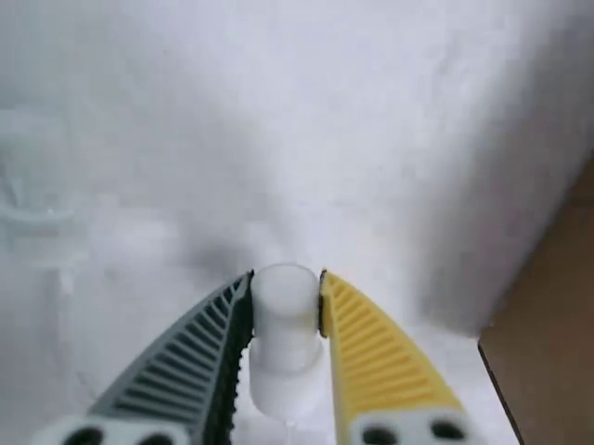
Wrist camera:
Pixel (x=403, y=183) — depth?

roughly 119 mm

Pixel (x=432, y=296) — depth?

roughly 146 mm

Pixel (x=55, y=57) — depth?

roughly 92 mm

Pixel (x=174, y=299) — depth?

roughly 142 mm

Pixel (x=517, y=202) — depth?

roughly 125 mm

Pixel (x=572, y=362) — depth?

roughly 122 mm

